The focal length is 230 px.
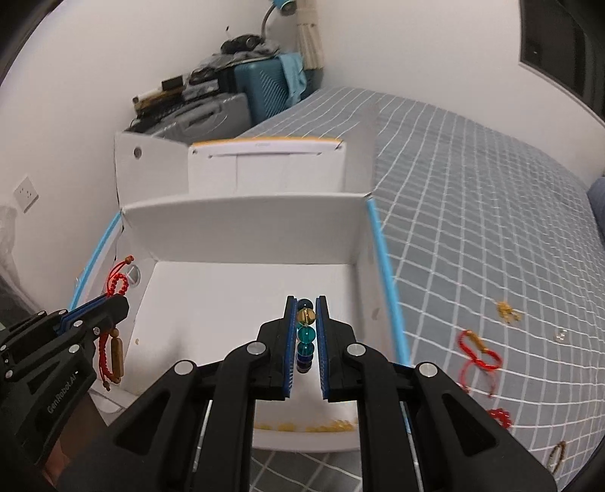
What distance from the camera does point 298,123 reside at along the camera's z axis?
0.748m

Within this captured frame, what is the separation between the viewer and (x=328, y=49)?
2.817ft

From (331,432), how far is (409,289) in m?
0.206

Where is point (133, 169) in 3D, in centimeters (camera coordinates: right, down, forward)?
(-26.6, -11.7, 26.6)

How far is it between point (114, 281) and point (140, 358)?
183 millimetres

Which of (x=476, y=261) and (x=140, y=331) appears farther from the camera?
(x=476, y=261)

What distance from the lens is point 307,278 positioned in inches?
12.25

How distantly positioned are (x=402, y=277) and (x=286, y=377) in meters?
0.275

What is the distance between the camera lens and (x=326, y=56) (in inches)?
35.13

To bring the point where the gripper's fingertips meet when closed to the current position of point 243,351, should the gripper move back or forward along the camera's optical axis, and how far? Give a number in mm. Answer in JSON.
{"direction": "back", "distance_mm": 55}

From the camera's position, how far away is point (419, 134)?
686 millimetres

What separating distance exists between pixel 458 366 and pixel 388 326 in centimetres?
15.9

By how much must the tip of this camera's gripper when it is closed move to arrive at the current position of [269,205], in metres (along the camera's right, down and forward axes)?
(-0.044, -0.081, 0.120)

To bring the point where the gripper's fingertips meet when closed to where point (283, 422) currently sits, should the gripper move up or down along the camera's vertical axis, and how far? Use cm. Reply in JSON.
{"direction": "down", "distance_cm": 14.7}

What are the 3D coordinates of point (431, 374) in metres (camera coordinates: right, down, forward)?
(0.041, 0.042, 0.061)

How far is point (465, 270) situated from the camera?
30.9 centimetres

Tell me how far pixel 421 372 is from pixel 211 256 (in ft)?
1.025

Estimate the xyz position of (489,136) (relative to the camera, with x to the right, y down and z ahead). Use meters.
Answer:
(0.755, -0.461, 0.670)

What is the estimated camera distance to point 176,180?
1.316 feet

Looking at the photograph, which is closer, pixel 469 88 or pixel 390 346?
pixel 390 346

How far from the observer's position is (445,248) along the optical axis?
34.4 cm

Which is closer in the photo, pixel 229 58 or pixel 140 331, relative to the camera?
pixel 140 331

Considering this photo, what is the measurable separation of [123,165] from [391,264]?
421 millimetres

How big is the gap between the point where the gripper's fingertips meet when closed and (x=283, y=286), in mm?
179

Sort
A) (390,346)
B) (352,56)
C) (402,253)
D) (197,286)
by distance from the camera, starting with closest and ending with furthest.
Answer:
(390,346) → (197,286) → (402,253) → (352,56)

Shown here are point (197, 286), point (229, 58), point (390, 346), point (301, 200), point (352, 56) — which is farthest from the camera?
point (352, 56)

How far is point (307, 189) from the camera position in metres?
0.457
